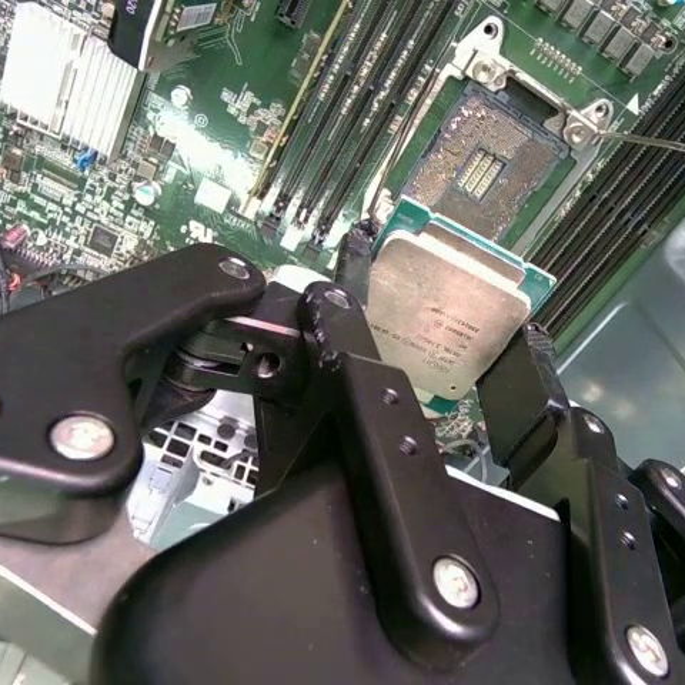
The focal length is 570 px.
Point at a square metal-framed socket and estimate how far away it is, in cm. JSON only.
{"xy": [493, 149], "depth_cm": 23.5}
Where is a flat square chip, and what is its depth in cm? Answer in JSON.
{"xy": [444, 321], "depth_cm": 14.6}
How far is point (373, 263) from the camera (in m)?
0.138
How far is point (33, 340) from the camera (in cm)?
6.8
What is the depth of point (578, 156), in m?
0.238
